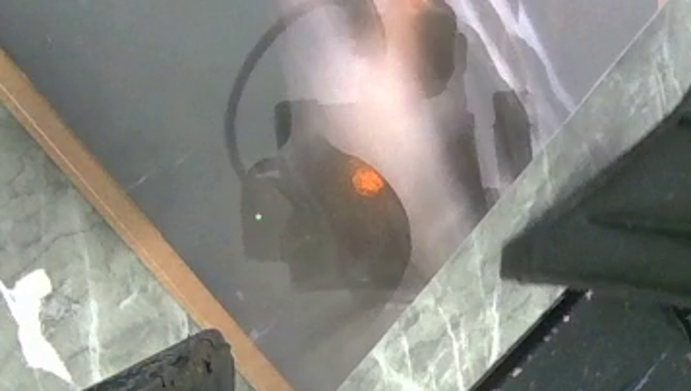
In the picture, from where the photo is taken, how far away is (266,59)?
295 millimetres

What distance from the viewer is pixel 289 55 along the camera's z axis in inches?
11.78

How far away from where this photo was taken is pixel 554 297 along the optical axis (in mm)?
378

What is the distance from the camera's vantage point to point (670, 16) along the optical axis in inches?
17.56

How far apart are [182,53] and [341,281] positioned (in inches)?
3.72

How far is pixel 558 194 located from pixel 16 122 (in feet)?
0.760

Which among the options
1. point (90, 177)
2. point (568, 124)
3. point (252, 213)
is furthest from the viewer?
point (568, 124)

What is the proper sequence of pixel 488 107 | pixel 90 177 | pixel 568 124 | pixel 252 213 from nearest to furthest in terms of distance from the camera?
1. pixel 90 177
2. pixel 252 213
3. pixel 488 107
4. pixel 568 124

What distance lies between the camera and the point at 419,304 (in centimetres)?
33.1

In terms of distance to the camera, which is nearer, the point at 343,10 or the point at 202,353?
the point at 202,353

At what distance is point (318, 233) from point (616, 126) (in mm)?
190

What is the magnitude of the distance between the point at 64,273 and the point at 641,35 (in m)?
0.311

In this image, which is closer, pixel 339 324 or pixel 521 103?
pixel 339 324

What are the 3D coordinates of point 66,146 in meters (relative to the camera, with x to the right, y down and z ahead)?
(-0.077, -0.013, 0.257)

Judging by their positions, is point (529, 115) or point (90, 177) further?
point (529, 115)

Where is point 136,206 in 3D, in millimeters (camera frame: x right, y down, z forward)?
(-61, 4, 268)

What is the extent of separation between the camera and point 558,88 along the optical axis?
1.249 feet

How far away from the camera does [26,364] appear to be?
24.9 centimetres

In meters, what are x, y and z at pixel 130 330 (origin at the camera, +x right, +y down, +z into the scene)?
(-0.063, 0.041, 0.266)

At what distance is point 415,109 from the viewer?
1.084 feet

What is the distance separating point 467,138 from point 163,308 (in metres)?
0.142

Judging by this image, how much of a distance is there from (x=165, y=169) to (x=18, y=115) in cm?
4.3

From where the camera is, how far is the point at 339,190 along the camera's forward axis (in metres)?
0.309
